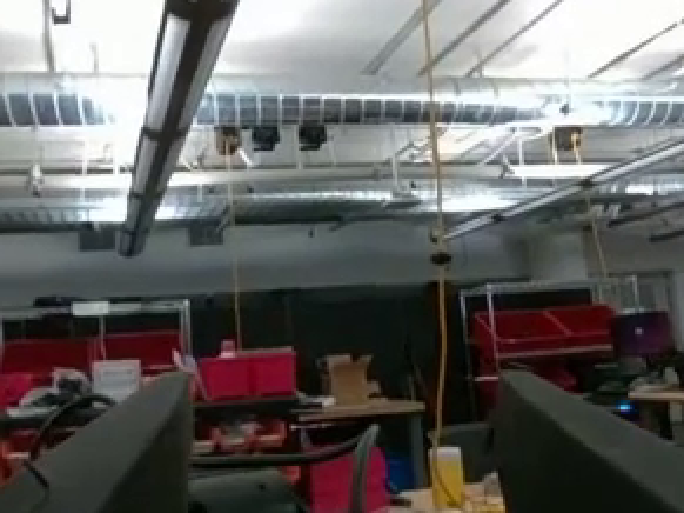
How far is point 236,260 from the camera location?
5394 mm

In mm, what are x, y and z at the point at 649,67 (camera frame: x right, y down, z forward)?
(1887, -1171, 4938)

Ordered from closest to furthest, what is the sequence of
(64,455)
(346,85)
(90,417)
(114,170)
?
(64,455) < (90,417) < (346,85) < (114,170)

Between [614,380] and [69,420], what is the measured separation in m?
3.564

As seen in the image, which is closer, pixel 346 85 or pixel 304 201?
pixel 346 85

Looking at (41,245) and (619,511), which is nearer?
(619,511)

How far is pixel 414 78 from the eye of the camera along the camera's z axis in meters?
4.418

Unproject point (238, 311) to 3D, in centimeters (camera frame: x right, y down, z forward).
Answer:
(-72.7, 38.2, 520.0)

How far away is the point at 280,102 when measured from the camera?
407.0 centimetres

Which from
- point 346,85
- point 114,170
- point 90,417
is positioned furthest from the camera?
point 114,170

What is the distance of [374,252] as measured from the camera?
5583 millimetres

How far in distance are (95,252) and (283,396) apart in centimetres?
345.5

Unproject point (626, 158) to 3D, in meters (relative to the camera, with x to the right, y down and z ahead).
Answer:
(1.910, -0.660, 5.395)

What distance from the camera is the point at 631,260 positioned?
577.0cm

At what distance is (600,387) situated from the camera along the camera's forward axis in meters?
4.753

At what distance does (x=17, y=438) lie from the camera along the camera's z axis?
7.428 ft

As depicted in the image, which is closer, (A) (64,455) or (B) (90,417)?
(A) (64,455)

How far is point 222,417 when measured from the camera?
223.0 cm

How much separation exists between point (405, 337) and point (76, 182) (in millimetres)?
2432

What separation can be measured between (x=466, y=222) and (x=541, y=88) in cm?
139.9

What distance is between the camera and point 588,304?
17.595 feet

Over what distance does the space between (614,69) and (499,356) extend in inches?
75.94

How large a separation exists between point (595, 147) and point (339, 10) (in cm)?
251.7
